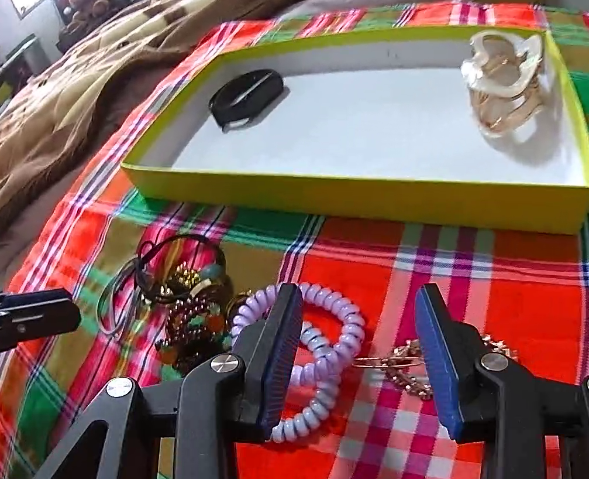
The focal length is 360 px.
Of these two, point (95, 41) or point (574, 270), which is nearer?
point (574, 270)

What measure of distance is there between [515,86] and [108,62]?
871 millimetres

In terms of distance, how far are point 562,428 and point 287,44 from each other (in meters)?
0.302

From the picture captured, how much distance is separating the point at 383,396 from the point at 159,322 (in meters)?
0.121

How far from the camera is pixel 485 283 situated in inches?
5.28

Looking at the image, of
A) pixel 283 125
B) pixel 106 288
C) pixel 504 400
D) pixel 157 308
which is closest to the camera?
pixel 504 400

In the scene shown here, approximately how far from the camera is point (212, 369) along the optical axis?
8.0 centimetres

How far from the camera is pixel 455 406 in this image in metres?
0.067

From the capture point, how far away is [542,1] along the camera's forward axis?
0.567 metres

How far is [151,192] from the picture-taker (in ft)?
0.787

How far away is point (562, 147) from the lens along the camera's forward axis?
0.489ft

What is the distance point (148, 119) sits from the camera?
0.335m

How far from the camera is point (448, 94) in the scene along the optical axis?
0.206 m

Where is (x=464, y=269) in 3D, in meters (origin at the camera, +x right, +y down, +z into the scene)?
(0.072, 0.014, 0.141)

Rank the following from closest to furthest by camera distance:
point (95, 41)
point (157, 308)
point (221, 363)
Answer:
point (221, 363), point (157, 308), point (95, 41)

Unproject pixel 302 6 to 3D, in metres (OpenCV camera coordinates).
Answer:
(0.000, -0.363, 0.484)

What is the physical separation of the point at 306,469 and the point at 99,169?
31.2cm

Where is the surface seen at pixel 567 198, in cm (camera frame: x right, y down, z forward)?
(10.6, -1.4, 11.0)

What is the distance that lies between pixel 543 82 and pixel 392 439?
23.2cm

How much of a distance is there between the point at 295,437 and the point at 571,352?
4.37 inches

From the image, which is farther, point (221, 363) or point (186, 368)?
point (186, 368)

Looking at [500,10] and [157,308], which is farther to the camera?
[500,10]

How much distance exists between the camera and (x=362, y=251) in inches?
6.49
